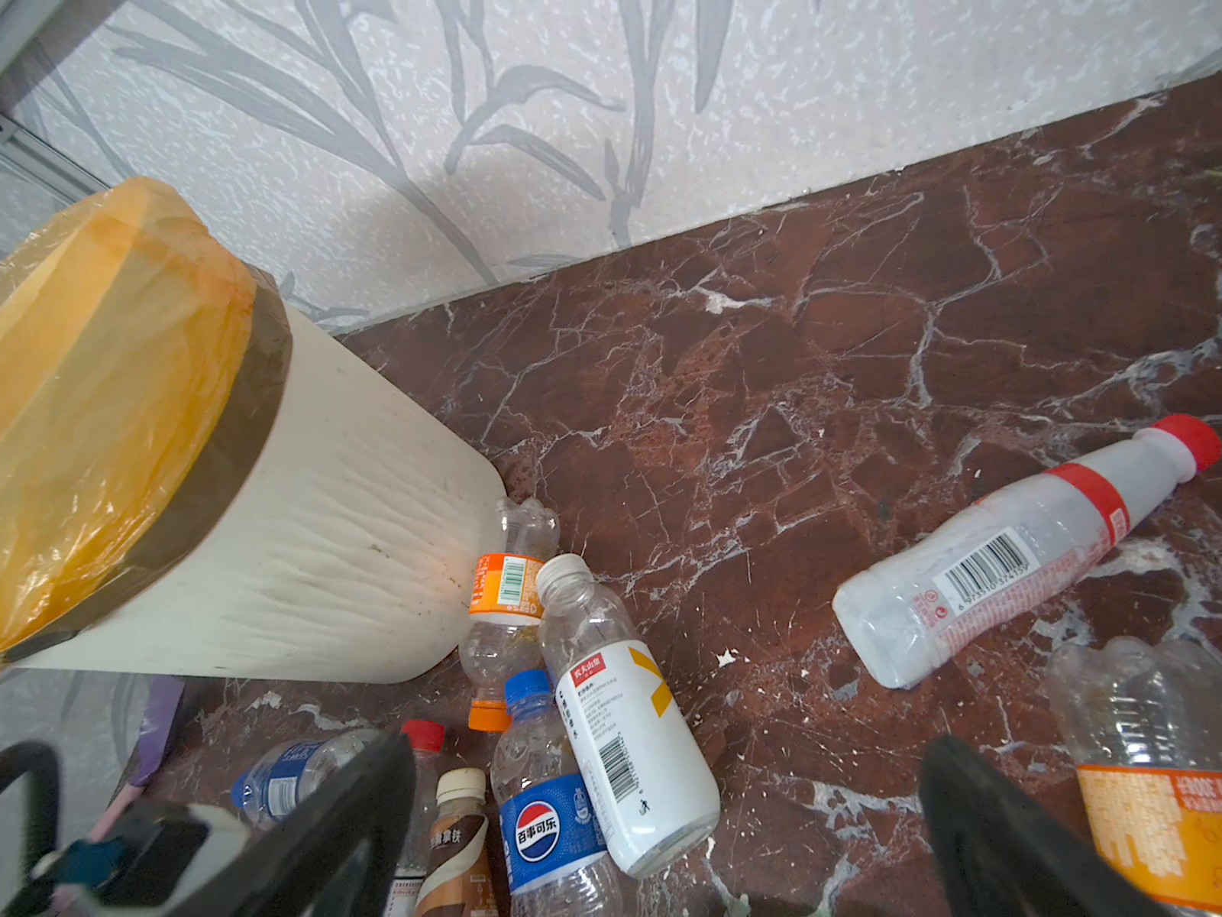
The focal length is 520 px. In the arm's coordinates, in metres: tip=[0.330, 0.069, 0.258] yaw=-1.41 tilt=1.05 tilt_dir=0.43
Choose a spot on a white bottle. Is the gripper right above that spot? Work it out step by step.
White bottle: at (1011, 552)
Where the gripper would land: (850, 773)
Error right in the image ≈ 0.098 m
Error up in the image ≈ 0.087 m
Image right, in the arm's axes = (cos(yaw), sin(yaw)) = (cos(-1.41), sin(-1.41)) = (0.160, -0.987)
Image up, in the arm's axes = (-sin(yaw), cos(yaw)) = (0.987, 0.160)
Move = error right × image right + error up × image up = 0.098 × (0.160, -0.987) + 0.087 × (0.987, 0.160) = (0.102, -0.083) m
Target = tip + move = (0.330, 0.069) + (0.102, -0.083) = (0.432, -0.014) m
Length of the move = √(0.102² + (-0.083)²) = 0.132 m
Lined up (within 0.02 m)? 0.132 ≥ 0.02, so no
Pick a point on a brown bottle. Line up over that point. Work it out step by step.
Brown bottle: at (457, 842)
Where the gripper would land: (850, 773)
Error right in the image ≈ -0.253 m
Error up in the image ≈ -0.038 m
Image right, in the arm's axes = (cos(yaw), sin(yaw)) = (cos(-1.41), sin(-1.41)) = (0.160, -0.987)
Image up, in the arm's axes = (-sin(yaw), cos(yaw)) = (0.987, 0.160)
Move = error right × image right + error up × image up = -0.253 × (0.160, -0.987) + (-0.038) × (0.987, 0.160) = (-0.078, 0.244) m
Target = tip + move = (0.330, 0.069) + (-0.078, 0.244) = (0.252, 0.313) m
Length of the move = √((-0.078)² + 0.244²) = 0.256 m
Lined up before moving (within 0.02 m)? 0.256 ≥ 0.02, so no
